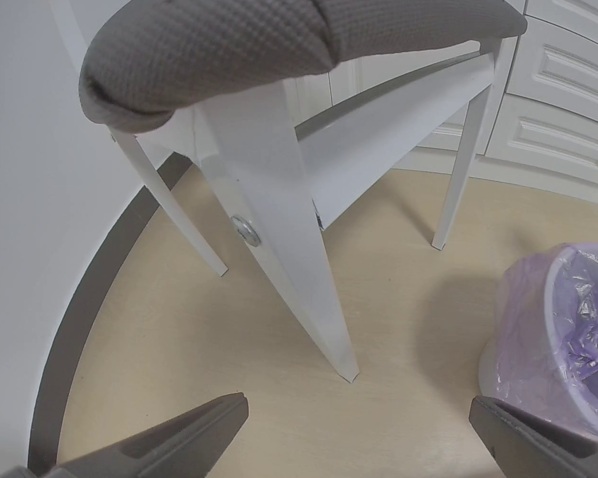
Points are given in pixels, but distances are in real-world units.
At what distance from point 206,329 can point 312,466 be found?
33.3 cm

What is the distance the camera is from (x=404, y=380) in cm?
33.4

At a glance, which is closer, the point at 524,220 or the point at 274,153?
the point at 274,153

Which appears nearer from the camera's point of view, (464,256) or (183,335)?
(464,256)

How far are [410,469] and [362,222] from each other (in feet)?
1.676

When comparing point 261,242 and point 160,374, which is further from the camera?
point 160,374

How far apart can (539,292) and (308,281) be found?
0.228m

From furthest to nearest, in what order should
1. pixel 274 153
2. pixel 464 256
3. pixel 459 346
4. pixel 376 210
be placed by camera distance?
pixel 376 210 > pixel 464 256 > pixel 459 346 > pixel 274 153

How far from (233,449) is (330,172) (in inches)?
18.15

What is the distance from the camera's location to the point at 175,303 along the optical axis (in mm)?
557

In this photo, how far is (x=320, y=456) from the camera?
293 mm

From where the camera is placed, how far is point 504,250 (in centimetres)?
43.4

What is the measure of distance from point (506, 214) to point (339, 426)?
0.625m

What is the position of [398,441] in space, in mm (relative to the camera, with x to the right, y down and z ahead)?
(139, 308, 275)

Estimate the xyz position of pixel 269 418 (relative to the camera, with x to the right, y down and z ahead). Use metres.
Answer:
(-0.063, 0.295, 0.351)

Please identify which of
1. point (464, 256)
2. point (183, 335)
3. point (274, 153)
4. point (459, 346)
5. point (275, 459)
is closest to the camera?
point (274, 153)

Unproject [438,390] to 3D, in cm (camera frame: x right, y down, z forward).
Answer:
(21.8, 24.3, 30.6)

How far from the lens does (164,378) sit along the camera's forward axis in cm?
44.4

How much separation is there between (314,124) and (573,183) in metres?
0.860

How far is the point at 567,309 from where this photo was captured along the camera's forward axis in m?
0.188

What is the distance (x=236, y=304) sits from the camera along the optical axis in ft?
1.682

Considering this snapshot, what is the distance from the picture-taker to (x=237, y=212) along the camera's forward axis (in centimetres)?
9.2

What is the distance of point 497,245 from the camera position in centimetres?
44.7
